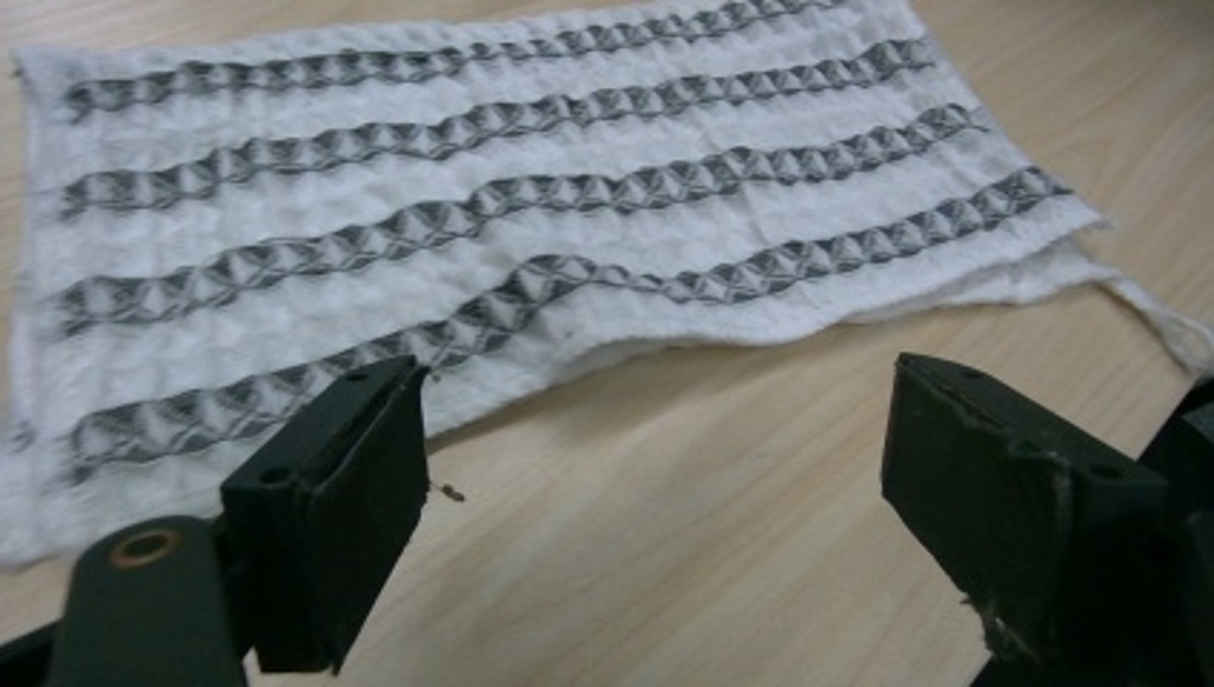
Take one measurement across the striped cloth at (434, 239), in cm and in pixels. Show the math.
Real span ≈ 26.7 cm
Opposite edges: (14, 308), (1015, 146)
Span in the image = √((1015 − 14)² + (308 − 146)²) = 1014 px
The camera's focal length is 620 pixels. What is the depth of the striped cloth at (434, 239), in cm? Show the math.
Depth = focal length × real span / span in the image = 620 × 26.7 / 1014 = 16.3 cm
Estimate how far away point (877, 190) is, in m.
0.177
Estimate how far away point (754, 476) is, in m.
0.135
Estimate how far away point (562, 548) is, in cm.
12.2
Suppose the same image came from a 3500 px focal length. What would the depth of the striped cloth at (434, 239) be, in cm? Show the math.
Depth = focal length × real span / span in the image = 3500 × 26.7 / 1014 = 92.2 cm
